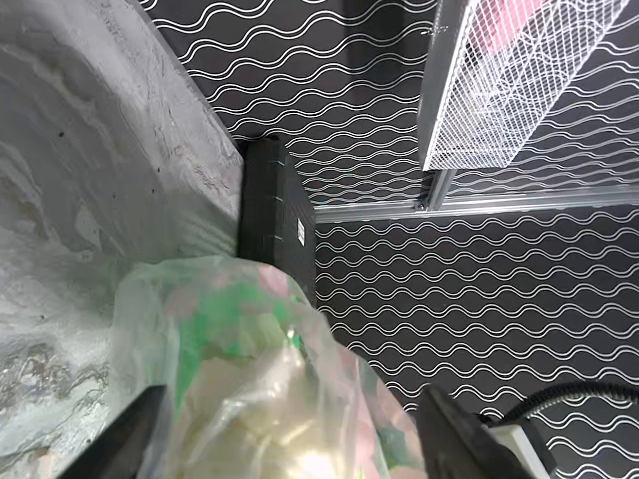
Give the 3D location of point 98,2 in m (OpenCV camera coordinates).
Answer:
(-0.196, -0.196, 0.270)

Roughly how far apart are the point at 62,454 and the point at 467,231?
2.923 ft

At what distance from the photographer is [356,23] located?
0.41 meters

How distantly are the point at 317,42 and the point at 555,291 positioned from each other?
76.4cm

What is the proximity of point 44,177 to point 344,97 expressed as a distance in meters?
0.43

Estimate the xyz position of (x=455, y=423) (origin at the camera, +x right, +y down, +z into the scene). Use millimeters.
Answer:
(30, 39, 82)

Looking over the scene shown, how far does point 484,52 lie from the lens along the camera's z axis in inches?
10.90

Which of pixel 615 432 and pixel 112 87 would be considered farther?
pixel 615 432

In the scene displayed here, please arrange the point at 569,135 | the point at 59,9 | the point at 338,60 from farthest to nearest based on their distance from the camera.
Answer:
the point at 569,135 → the point at 338,60 → the point at 59,9

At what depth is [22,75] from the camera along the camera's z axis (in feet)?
0.67

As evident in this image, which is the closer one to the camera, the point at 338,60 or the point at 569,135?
the point at 338,60

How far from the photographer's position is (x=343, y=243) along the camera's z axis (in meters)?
0.96

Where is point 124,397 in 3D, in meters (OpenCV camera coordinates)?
(-0.162, 0.121, 0.275)

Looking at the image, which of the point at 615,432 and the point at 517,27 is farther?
the point at 615,432

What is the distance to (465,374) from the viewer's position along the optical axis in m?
0.81

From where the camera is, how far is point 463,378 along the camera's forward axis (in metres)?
0.81

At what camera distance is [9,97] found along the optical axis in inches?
7.75

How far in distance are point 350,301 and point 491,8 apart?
734mm

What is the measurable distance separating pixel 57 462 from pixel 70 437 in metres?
0.01

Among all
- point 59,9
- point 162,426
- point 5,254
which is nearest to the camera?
point 162,426

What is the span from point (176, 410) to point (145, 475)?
39mm

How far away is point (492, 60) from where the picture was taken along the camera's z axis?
28.7cm

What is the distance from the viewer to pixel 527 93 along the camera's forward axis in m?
0.33
